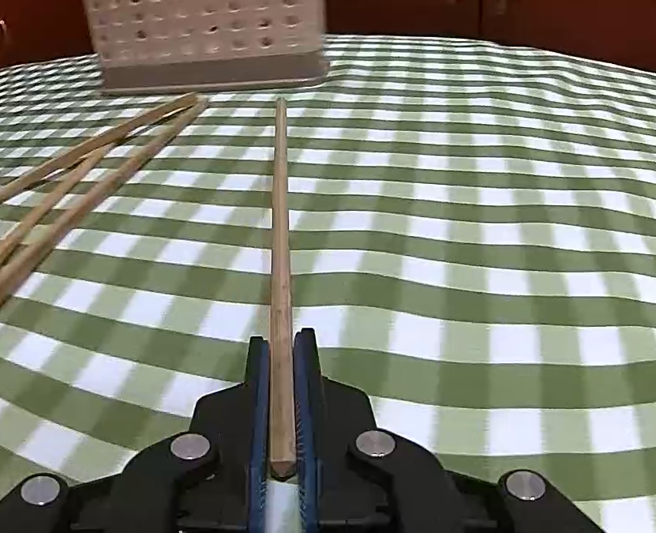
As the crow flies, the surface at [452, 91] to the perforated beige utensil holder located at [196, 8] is 19 centimetres.
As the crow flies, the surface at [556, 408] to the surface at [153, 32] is 34 centimetres.
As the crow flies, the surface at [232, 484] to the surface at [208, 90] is 31 centimetres.
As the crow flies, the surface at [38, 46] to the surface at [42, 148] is 67 centimetres.
